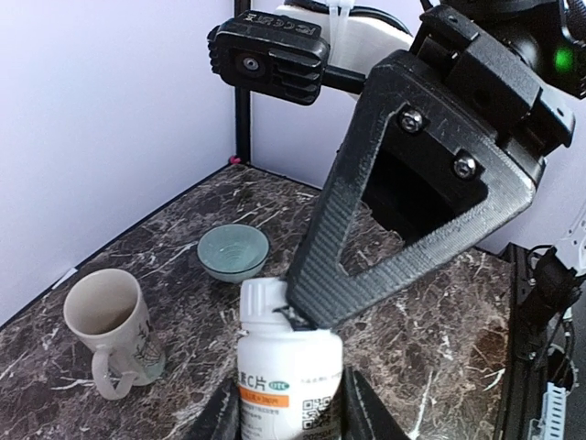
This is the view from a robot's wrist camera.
How far from the camera would you say the white pill bottle at <288, 368> is in millimeters?
Answer: roughly 81 millimetres
depth from camera for point <363, 354>
Answer in millimeters.
Answer: roughly 396 millimetres
What's the straight distance from point <261, 198> over to the white pill bottle at <288, 368> in millimeters?
Answer: roughly 615 millimetres
Along the viewing direction, how far away is point <173, 314> in millimeters?
Answer: roughly 435 millimetres
